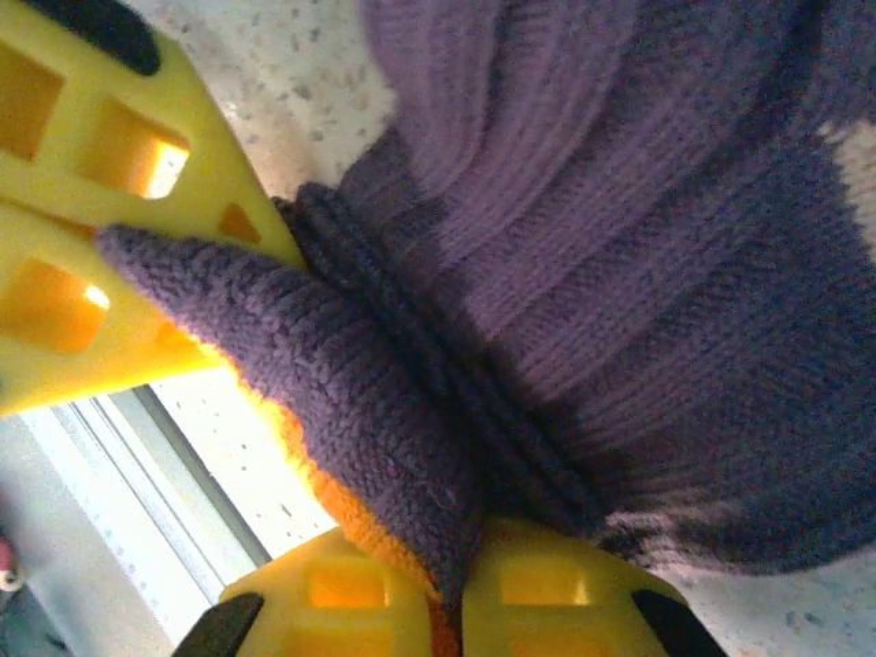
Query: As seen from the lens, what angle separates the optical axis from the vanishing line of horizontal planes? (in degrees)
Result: 48
